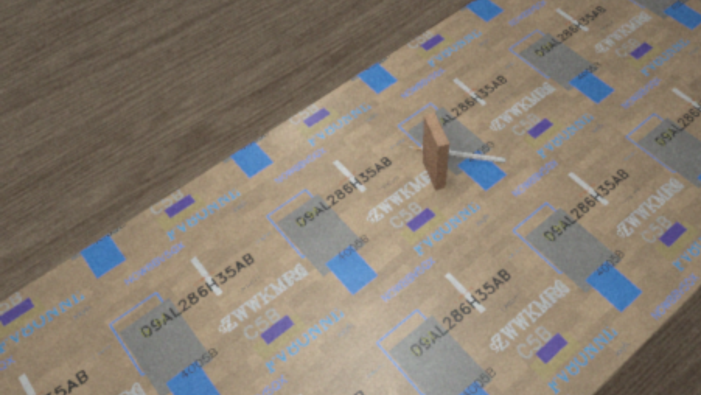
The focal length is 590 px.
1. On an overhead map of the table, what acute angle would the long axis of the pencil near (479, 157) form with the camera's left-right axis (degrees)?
13
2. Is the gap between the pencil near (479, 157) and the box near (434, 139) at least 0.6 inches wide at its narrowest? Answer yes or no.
No
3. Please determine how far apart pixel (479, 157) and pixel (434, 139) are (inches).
5.0
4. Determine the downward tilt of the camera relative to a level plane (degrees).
58
